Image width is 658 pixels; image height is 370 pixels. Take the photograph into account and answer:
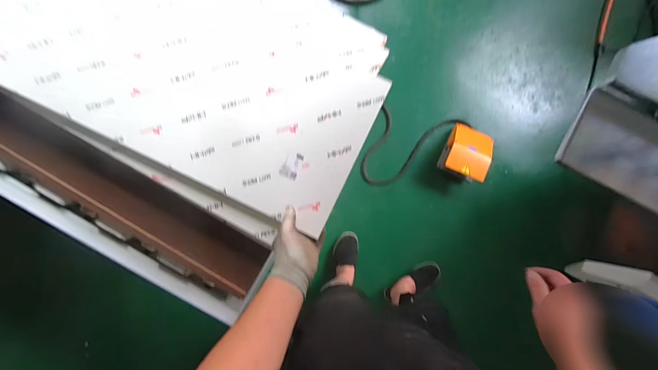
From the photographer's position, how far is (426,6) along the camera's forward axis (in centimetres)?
146.7

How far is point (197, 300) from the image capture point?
681 mm

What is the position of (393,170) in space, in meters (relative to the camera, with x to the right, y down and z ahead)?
(0.299, -0.070, 1.388)

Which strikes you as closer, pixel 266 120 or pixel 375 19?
pixel 266 120

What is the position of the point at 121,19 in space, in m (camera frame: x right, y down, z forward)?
(-0.433, -0.346, 0.624)

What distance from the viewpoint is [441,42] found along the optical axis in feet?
4.787

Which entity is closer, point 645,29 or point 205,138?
point 205,138

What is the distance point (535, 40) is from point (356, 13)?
87.2 cm

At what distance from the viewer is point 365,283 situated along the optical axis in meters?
1.367

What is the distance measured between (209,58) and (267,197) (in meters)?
0.312

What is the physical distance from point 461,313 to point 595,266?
575 millimetres

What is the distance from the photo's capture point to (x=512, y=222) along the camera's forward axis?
132.8 centimetres

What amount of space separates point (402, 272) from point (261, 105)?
110.0cm

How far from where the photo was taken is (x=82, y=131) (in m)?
0.602

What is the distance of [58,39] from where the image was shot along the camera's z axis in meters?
0.618

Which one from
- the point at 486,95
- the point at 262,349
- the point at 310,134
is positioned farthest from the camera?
the point at 486,95

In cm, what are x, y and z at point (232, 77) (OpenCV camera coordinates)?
(-19.5, -21.8, 60.6)

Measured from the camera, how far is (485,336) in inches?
52.01

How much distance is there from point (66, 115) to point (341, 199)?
3.212 feet

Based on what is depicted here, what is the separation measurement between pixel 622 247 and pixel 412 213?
71.2 centimetres

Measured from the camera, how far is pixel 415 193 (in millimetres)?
1400

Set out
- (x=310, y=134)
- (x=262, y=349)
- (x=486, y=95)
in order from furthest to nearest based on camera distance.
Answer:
(x=486, y=95) > (x=310, y=134) > (x=262, y=349)

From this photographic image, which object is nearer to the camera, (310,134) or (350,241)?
(310,134)
